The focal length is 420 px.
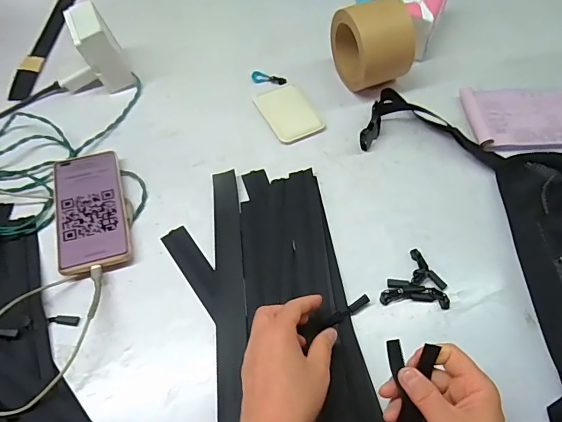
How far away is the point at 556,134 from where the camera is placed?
0.535 m

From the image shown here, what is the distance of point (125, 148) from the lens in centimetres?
57.9

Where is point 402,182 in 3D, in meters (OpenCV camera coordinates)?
(0.155, -0.035, 0.524)

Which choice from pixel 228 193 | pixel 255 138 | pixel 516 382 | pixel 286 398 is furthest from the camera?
pixel 255 138

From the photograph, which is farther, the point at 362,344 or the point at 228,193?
the point at 228,193

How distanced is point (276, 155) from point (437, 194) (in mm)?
212

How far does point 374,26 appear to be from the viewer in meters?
0.524

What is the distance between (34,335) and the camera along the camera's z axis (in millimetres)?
429

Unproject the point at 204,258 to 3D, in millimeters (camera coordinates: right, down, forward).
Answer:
(-85, 55, 477)

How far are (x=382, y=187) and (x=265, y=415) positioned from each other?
31.9 centimetres

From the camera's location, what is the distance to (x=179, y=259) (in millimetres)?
479

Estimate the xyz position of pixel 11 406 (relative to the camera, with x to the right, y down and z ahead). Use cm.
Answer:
(-24.1, 17.7, 37.6)

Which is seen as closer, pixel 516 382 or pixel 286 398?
pixel 286 398

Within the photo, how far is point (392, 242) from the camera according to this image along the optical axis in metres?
0.475

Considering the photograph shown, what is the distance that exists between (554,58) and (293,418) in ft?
2.331

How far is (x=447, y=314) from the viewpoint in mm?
419

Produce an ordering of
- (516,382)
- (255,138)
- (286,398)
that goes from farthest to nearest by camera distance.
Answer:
1. (255,138)
2. (516,382)
3. (286,398)

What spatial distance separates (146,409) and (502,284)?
0.386 meters

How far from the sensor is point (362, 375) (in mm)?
387

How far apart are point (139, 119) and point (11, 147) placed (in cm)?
16.2

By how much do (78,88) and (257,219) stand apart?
35.6 cm

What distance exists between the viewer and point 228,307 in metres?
0.438

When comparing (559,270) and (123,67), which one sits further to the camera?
(123,67)
